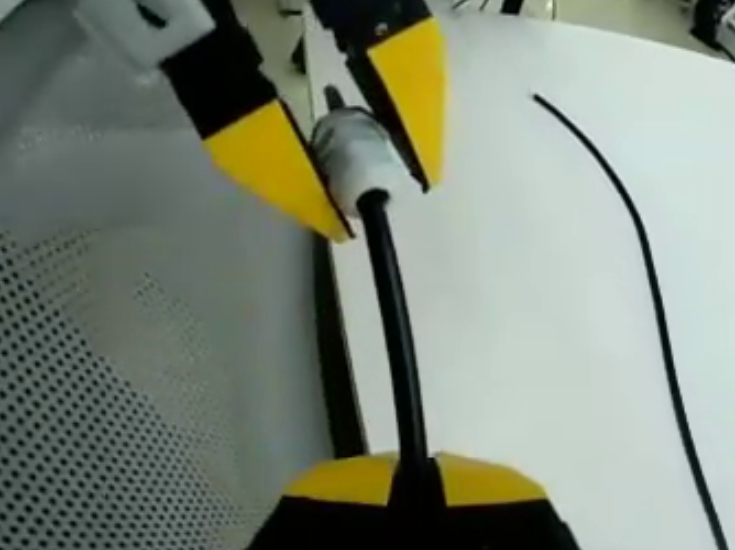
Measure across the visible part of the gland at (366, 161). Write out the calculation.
Real size ≈ 1.9 cm
Edge pixels: (331, 182), (394, 146)
Apparent size = sqrt((394 - 331)^2 + (182 - 146)^2) = 73 px
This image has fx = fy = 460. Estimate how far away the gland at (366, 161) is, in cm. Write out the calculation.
Distance = focal length * real size / apparent size = 460 * 1.9 / 73 = 12.0 cm
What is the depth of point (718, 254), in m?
0.41
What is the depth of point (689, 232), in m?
0.42
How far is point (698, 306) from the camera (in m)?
0.37
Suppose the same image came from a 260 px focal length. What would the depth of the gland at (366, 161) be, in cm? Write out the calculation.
Distance = focal length * real size / apparent size = 260 * 1.9 / 73 = 6.8 cm
